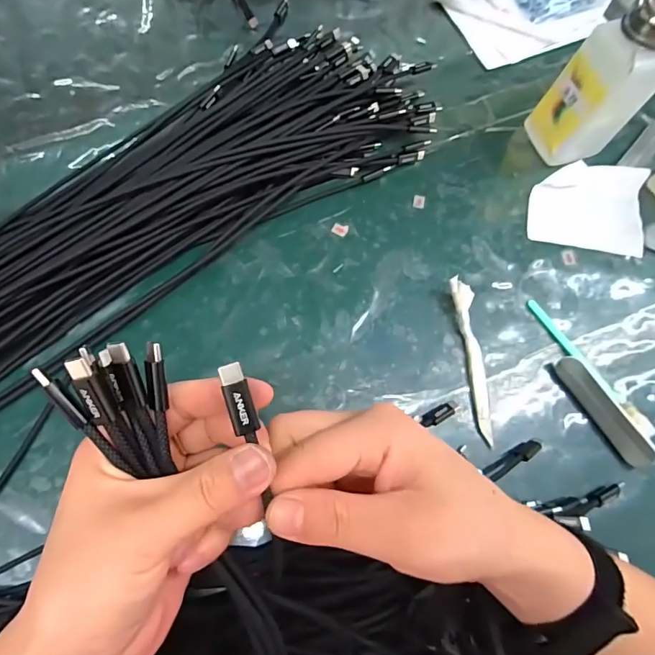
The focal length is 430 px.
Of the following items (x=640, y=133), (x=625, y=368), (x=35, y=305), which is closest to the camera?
(x=35, y=305)

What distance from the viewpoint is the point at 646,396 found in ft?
1.12

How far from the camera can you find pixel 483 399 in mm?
326

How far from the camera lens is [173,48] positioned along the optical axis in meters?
0.41

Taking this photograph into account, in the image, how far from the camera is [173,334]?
324 mm

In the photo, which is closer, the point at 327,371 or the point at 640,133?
the point at 327,371

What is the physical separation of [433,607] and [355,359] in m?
0.16

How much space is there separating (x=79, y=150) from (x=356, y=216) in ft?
0.84

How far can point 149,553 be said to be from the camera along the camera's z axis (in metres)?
0.14

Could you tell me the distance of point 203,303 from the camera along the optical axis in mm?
336

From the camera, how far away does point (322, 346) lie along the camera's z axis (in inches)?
13.04

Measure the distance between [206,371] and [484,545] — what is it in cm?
21.8

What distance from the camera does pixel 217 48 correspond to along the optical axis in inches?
16.22

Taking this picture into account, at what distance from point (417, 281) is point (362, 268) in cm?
4.5

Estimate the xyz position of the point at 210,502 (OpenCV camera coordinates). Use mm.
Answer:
(-41, 60, 146)

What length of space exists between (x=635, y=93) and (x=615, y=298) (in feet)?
0.51

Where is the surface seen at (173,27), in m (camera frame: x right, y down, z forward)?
(-0.161, -0.313, 0.427)

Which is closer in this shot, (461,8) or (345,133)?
(345,133)

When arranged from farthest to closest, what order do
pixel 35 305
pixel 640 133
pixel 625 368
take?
pixel 640 133 → pixel 625 368 → pixel 35 305

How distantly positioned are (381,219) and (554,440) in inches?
8.40

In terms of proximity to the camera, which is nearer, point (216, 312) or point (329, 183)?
point (216, 312)

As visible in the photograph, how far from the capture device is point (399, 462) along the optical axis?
0.558ft

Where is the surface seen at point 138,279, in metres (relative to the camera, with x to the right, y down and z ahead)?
(-0.152, -0.038, 0.330)
